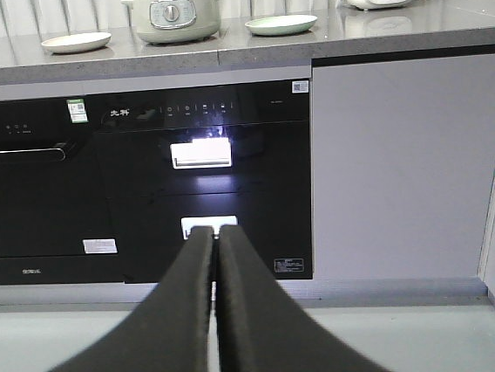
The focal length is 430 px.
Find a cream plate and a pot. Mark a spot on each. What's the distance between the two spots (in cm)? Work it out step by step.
Cream plate: at (302, 22), depth ≈ 110.7 cm
Pot: at (180, 16), depth ≈ 110.5 cm
Difference across the image ≈ 31.1 cm
Depth difference = 110.7 − 110.5 = 0.2 cm
Straight-line distance = √(difference across the image² + depth difference²) = √(31.1² + 0.2²) = 31.1 cm
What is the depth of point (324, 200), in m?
1.24
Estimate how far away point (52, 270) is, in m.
1.43
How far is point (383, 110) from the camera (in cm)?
107.0
